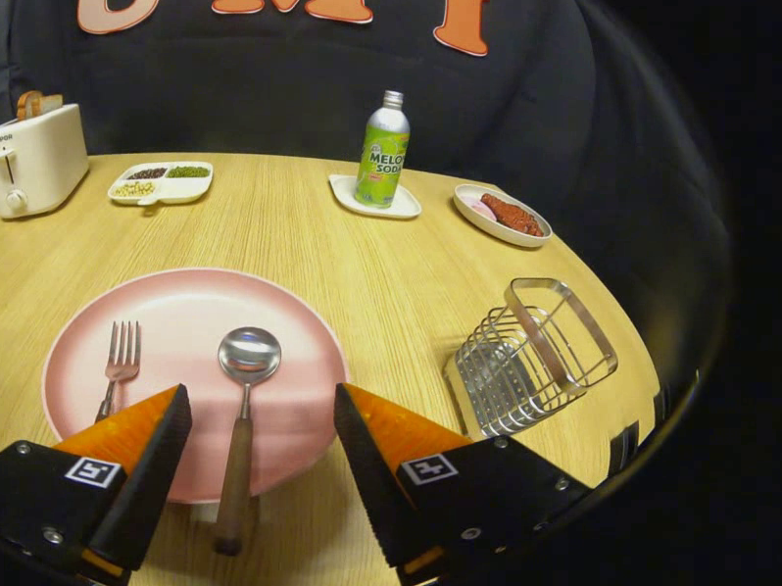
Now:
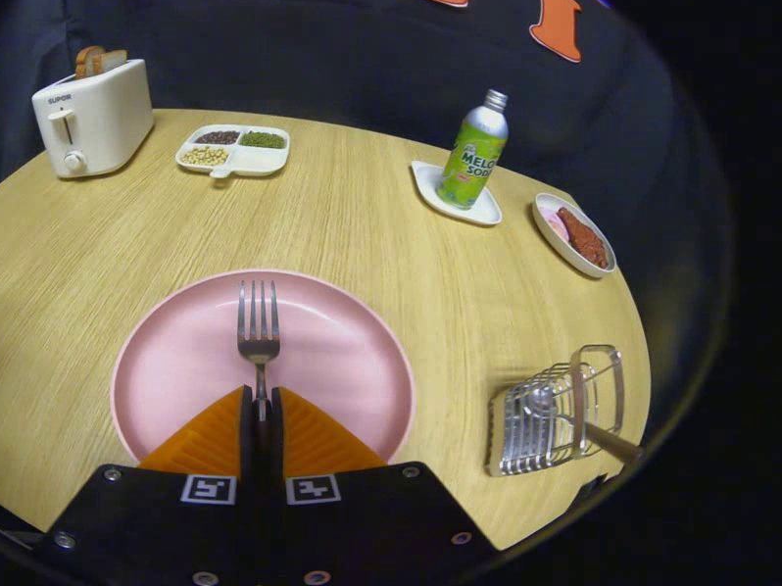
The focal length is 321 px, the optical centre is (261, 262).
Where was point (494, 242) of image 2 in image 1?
[416, 231]
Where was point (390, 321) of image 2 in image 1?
[316, 308]
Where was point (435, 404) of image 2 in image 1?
[380, 378]
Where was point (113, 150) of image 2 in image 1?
[51, 189]
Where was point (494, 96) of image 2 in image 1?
[391, 96]
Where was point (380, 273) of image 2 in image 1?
[301, 269]
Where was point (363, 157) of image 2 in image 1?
[281, 178]
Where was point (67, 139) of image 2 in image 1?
[8, 178]
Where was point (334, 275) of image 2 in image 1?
[256, 275]
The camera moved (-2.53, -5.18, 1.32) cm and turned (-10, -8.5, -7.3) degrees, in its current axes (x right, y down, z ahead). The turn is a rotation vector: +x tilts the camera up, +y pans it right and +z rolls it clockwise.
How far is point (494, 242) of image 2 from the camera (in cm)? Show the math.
Match in image 1: (416, 231)
Lens distortion: too large to triangulate
Depth by eye ≈ 33.7 cm
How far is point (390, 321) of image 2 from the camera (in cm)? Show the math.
Match in image 1: (316, 308)
Lens distortion: too large to triangulate
Depth by eye ≈ 25.5 cm
